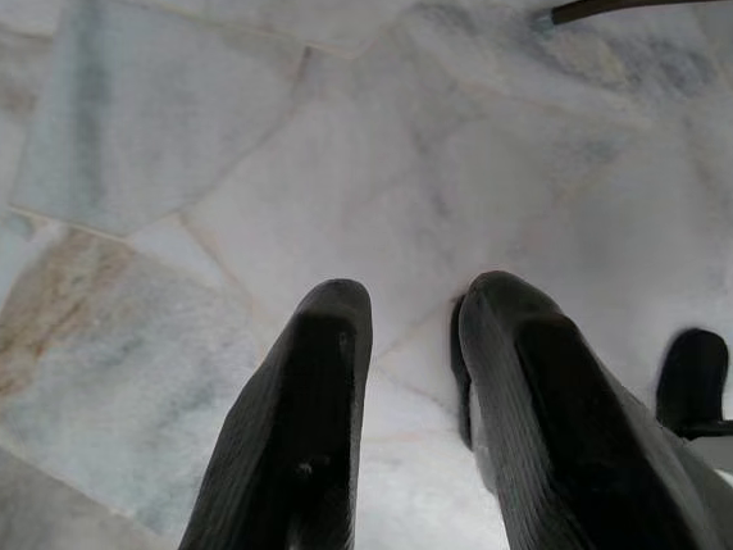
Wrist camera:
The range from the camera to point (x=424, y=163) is 0.673 meters.
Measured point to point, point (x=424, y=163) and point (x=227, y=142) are 0.263 meters apart.
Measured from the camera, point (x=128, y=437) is 0.702 meters away.
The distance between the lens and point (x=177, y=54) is 0.703 meters.
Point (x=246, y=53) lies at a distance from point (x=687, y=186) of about 0.600 meters.
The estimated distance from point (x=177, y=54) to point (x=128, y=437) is 0.517 meters.
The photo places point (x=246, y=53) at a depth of 0.695 meters.
